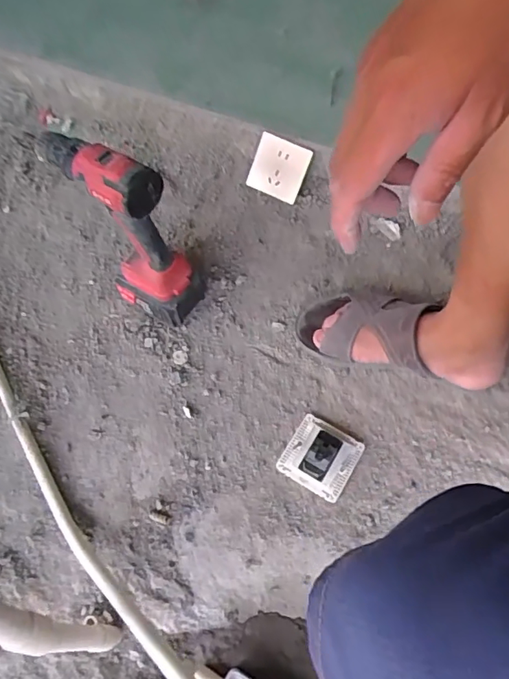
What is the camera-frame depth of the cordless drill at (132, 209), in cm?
63.6
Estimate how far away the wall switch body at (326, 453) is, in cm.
62.3
